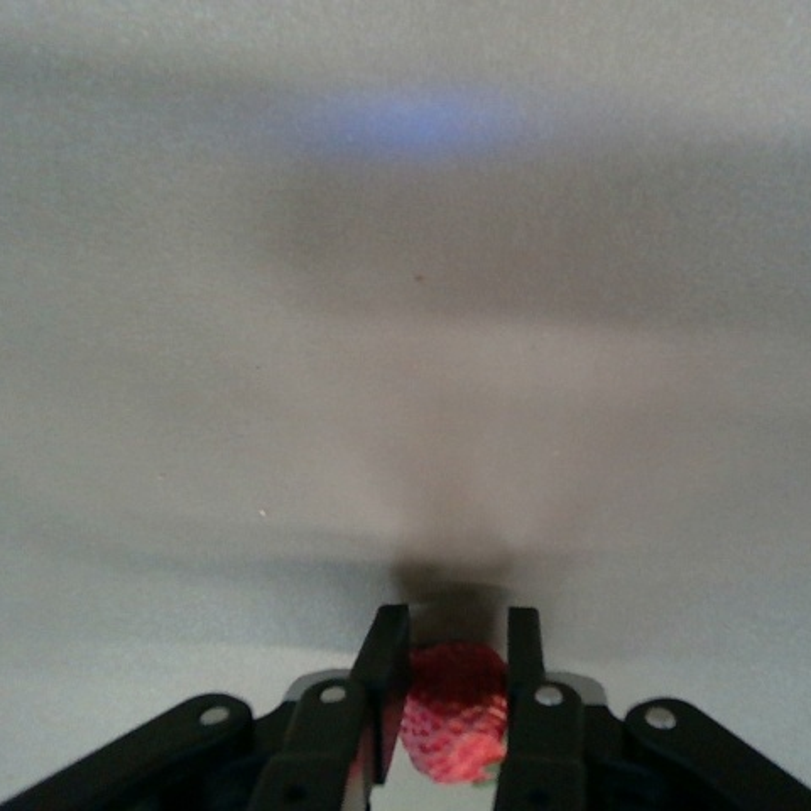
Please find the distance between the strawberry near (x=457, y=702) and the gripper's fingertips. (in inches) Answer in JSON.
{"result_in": 0.7}

